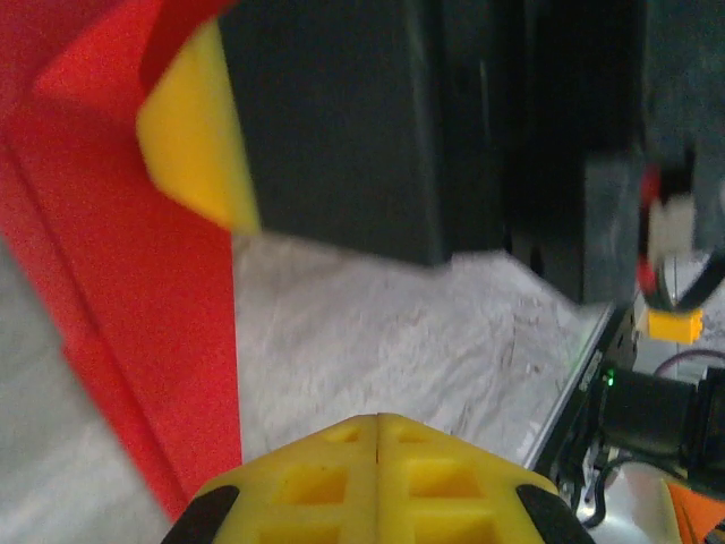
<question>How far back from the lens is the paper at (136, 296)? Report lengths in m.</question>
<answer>0.105 meters</answer>
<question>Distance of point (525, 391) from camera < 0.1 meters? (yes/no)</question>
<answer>no</answer>
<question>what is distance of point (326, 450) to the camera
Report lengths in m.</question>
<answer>0.074 meters</answer>
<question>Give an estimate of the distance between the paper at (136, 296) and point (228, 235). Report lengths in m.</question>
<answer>0.028 meters</answer>
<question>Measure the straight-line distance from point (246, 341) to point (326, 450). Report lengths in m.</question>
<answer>0.062 meters</answer>
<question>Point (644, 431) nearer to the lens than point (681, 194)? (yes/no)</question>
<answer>no</answer>
